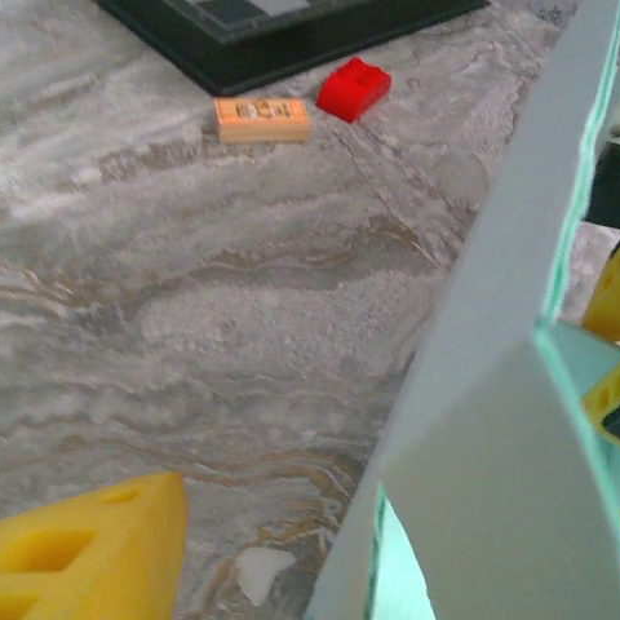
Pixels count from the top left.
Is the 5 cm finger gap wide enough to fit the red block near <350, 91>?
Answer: yes
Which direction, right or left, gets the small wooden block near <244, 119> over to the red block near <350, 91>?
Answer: right
